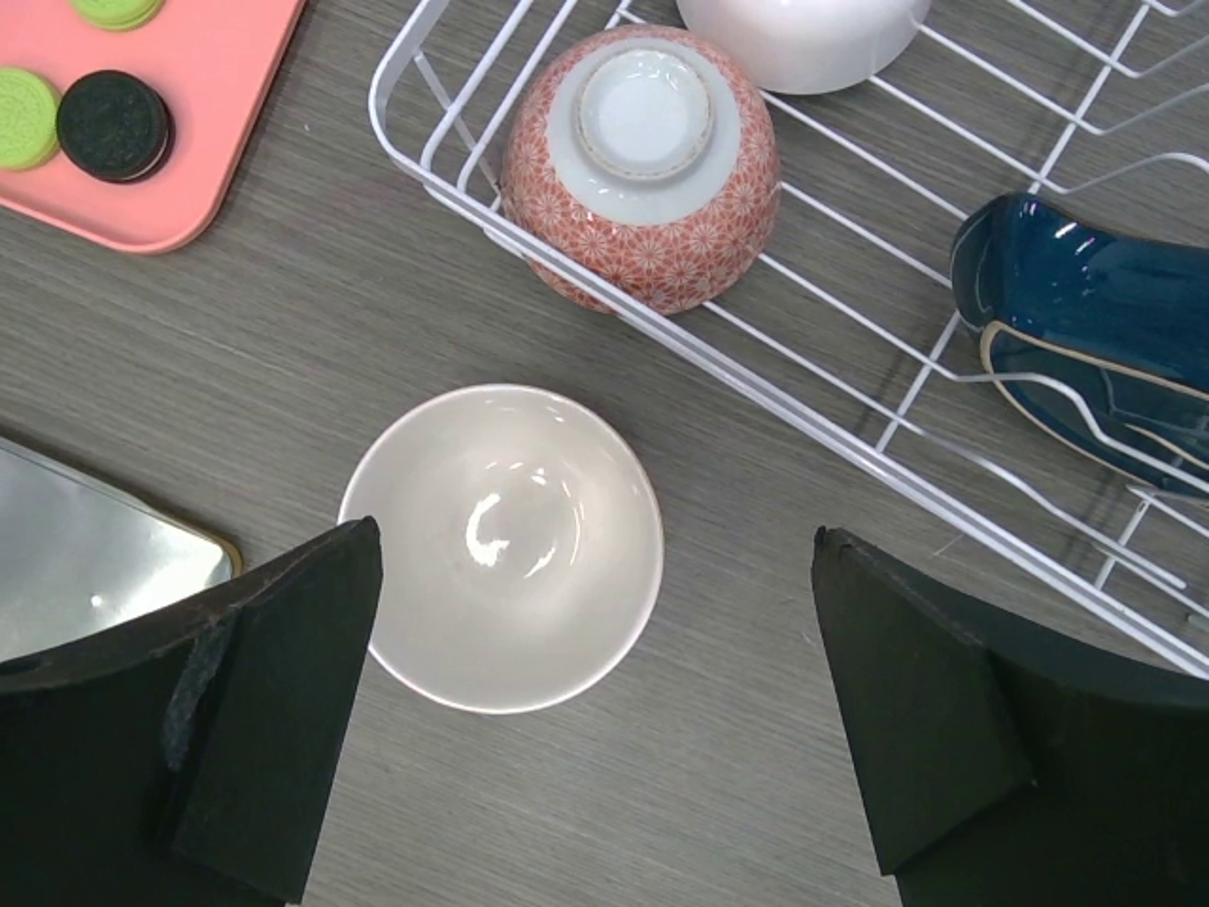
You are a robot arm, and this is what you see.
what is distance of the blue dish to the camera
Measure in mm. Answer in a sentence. The blue dish has a depth from the camera of 215mm.
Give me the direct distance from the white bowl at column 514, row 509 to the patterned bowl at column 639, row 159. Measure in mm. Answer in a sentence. The 3D distance between the white bowl at column 514, row 509 and the patterned bowl at column 639, row 159 comes to 149mm.
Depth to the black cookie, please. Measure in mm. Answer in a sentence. Along the camera's viewing axis, the black cookie is 314mm out.
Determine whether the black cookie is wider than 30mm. Yes.
